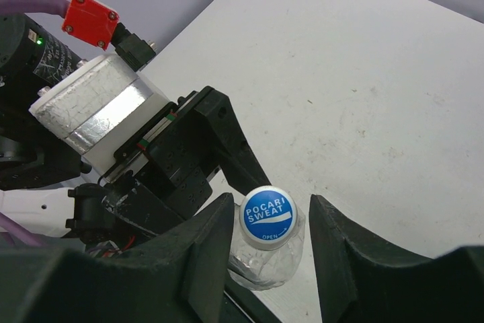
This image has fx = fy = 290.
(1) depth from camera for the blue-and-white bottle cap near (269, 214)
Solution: about 14.6 cm
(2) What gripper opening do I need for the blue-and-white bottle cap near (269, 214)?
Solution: about 2.9 cm
